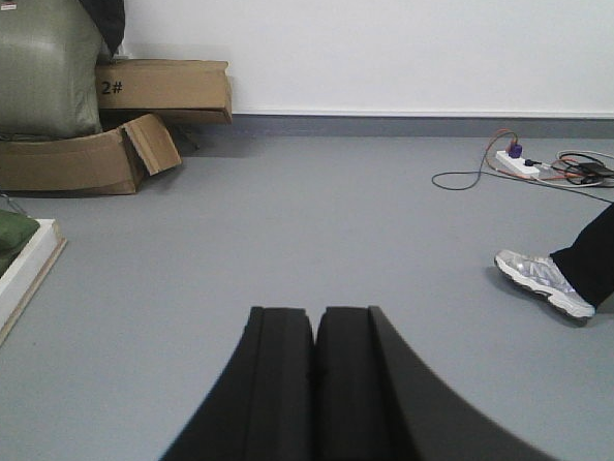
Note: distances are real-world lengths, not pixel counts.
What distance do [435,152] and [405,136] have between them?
20.1 cm

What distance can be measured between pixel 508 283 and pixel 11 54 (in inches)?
68.57

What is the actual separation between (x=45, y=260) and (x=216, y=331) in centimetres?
61.3

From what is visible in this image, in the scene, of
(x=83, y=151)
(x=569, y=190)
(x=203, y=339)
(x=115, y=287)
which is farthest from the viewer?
(x=569, y=190)

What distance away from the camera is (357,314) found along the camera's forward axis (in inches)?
5.04

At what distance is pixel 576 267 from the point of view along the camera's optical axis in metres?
1.42

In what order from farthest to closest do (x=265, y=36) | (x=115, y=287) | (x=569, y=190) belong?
(x=265, y=36) → (x=569, y=190) → (x=115, y=287)

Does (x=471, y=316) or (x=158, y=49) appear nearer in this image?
(x=471, y=316)

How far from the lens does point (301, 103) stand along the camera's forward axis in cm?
235.5

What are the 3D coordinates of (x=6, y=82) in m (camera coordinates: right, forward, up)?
(-0.985, 1.691, 0.489)

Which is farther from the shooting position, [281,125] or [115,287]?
[281,125]

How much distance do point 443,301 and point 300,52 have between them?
1290 millimetres

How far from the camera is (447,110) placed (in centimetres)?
236.6

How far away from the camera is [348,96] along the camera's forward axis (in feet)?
7.64

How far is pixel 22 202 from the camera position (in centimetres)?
191.1

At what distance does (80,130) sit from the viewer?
1.78 meters

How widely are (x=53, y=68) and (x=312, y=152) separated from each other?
1063mm

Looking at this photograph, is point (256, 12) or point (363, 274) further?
point (256, 12)

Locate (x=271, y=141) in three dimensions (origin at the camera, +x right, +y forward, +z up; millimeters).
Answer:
(-168, 2394, 421)

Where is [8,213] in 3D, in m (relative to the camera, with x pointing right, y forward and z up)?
(-0.883, 1.544, 0.052)

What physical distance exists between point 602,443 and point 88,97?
1.81 m

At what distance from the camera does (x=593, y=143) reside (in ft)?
7.91

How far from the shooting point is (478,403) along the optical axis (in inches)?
46.63
